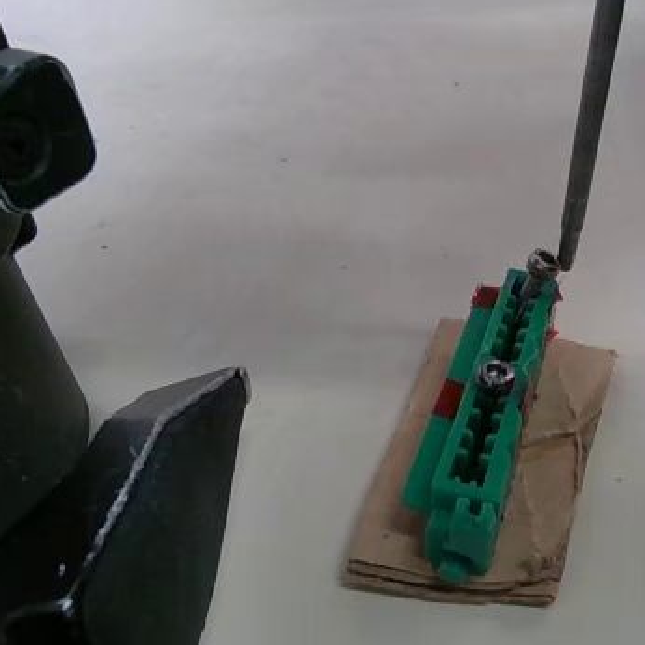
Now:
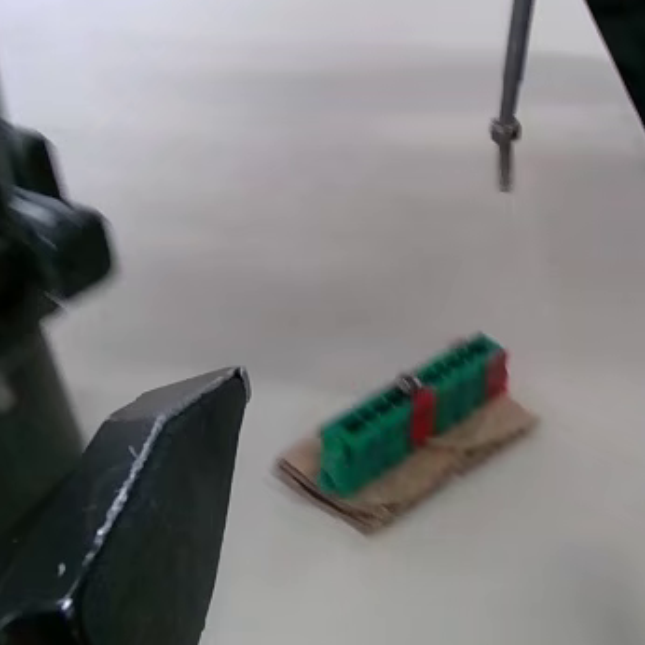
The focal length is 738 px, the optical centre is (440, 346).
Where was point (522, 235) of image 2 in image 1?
[611, 117]
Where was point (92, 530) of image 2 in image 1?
on the gripper
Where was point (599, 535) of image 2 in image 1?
out of view
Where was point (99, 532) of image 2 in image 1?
on the gripper
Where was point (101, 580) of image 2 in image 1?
on the gripper
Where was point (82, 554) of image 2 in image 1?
on the gripper
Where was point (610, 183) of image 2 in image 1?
out of view
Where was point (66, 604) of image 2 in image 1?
on the gripper
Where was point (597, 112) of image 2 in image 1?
out of view
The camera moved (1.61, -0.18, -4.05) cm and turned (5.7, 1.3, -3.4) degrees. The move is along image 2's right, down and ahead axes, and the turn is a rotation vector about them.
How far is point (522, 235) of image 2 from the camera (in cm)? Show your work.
Match in image 1: (611, 117)
Lens distortion: small
Corrected for the turn = (611, 117) rotated by (-5.7, -1.3, 3.4) degrees = (600, 206)
Disparity in x = 600 - 522 = 78 px
Pixels from centre = 600 - 440 = 160 px
Depth = (focal length * move right - pixels from centre * move ahead) / disparity = (738 * 1.61 - 160 * (-4.05)) / 78 = (1188.18 - (-648)) / 78 = 1836.18 / 78 = 23.5 cm
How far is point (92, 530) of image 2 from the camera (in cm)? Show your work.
Match in image 1: it moves with the camera, so can't triangulate
Depth by eye ~ 6.3 cm
